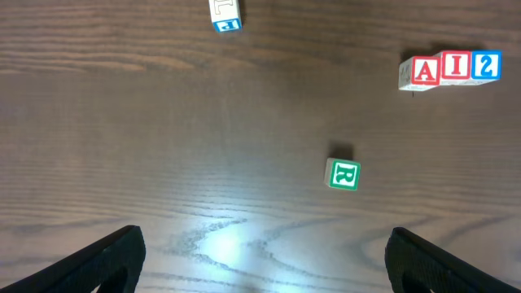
What left/right and up/down correction puts the blue-lettered block at (487,59) dead ahead of the jaws? Use a full sentence. In the wrist camera view, aligning the jaws with the blue-lettered block at (487,59) takes a move of 9.2in right and 1.3in up.
How far forward is the blue-lettered block at (487,59), measured from the fingertips along where the gripper points? Use a full sentence. Depth-wise, along the approach, the blue-lettered block at (487,59) lies in front of the fingers by 8.4in.
